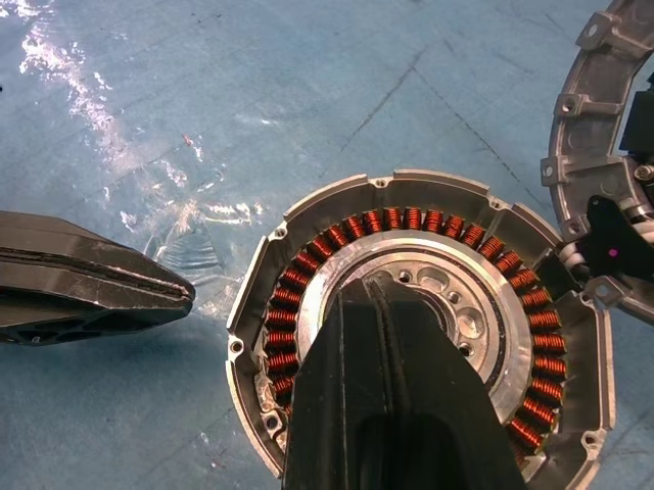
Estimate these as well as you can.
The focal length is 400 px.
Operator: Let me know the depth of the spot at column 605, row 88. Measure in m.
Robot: Around 0.095 m.
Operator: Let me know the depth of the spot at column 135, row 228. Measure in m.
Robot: Around 0.159 m.
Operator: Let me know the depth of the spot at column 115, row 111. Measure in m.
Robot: Around 0.189 m.
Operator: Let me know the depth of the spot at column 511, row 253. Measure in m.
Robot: Around 0.117 m.
